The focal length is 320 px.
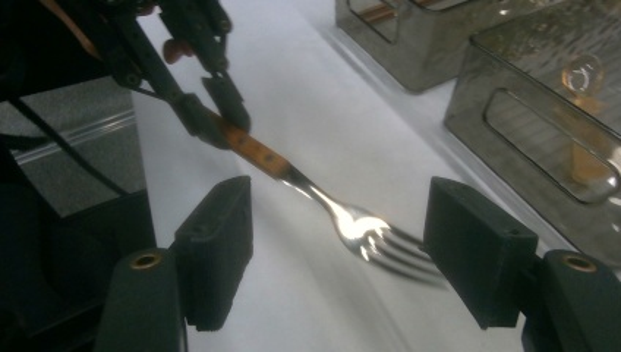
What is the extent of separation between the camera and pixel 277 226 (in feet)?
0.726

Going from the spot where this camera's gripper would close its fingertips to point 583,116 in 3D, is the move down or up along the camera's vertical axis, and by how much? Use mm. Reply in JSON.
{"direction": "up", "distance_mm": 37}

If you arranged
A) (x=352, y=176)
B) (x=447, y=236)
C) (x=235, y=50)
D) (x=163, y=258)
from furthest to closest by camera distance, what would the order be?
(x=235, y=50) > (x=352, y=176) > (x=447, y=236) > (x=163, y=258)

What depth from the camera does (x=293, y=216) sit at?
0.225m

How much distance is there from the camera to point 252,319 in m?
0.187

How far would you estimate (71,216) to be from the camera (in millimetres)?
388

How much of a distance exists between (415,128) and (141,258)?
24.2 cm

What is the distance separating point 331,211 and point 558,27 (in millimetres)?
228

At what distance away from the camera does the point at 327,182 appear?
24.0cm

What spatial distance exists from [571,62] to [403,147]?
176 millimetres

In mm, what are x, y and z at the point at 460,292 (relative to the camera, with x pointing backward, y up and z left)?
(-83, -30, -39)

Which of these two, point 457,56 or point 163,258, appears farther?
point 457,56

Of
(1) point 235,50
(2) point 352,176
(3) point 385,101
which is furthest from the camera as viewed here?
(1) point 235,50

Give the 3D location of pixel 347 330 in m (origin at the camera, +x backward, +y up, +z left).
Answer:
(-0.181, -0.088, -0.022)

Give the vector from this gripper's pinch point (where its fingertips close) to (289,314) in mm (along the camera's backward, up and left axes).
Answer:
(-75, -75, 21)

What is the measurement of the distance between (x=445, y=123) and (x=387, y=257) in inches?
4.96

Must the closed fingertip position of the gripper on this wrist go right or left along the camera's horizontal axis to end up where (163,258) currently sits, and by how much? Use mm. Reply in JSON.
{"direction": "left", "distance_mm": 39}

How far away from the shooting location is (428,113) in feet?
0.902

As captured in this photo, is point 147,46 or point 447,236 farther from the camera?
point 147,46

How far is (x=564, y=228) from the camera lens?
7.80 inches

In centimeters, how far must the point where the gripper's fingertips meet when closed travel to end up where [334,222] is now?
11.2

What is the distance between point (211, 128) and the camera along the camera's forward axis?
20.2cm

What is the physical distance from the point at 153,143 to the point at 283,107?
0.387ft

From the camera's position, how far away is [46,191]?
105.6 centimetres

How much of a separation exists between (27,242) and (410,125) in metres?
0.316

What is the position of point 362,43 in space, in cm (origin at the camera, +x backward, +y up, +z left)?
(-32.6, 13.6, -5.4)

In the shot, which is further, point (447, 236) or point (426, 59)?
point (426, 59)
